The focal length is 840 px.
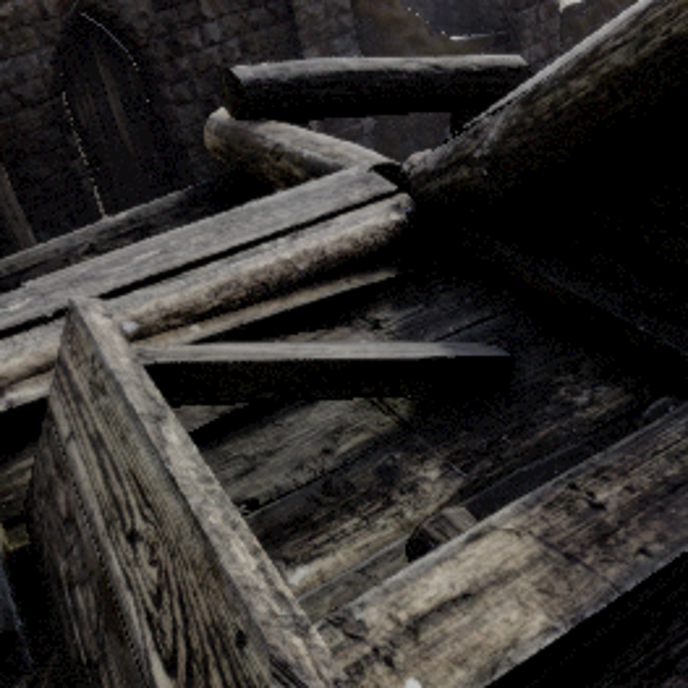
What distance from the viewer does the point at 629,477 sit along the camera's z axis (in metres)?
2.15

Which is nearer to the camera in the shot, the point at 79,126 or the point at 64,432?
the point at 64,432

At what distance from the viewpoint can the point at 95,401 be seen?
80.7 inches

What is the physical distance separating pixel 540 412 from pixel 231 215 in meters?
1.88

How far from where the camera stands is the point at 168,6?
15143 millimetres

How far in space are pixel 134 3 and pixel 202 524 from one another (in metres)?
15.2

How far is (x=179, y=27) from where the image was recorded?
15.4 meters

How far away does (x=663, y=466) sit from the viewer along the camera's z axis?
85.3 inches

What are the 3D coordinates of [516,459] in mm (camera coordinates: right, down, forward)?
(553, 368, 2635)

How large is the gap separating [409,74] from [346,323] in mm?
3257

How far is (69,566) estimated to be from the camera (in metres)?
2.10

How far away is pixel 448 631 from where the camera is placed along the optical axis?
6.04 ft

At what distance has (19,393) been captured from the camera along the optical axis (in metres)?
3.06

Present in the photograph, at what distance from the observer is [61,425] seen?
2.34 meters

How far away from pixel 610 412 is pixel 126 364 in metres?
1.59

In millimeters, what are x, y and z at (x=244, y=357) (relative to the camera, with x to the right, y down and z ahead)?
(-289, 41, 2502)

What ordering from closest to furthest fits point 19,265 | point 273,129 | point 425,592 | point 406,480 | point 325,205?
1. point 425,592
2. point 406,480
3. point 325,205
4. point 273,129
5. point 19,265

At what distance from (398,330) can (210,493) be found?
1.93m

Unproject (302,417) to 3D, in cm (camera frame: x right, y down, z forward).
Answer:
(-14, 26, 300)

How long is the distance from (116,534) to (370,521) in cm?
93

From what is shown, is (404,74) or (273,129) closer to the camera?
(273,129)

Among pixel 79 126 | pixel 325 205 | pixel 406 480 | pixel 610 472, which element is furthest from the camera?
pixel 79 126
